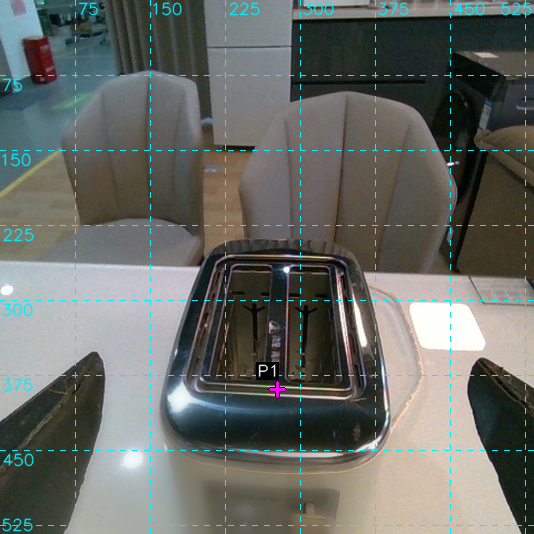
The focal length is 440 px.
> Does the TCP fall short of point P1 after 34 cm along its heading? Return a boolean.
false
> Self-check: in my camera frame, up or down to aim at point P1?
down
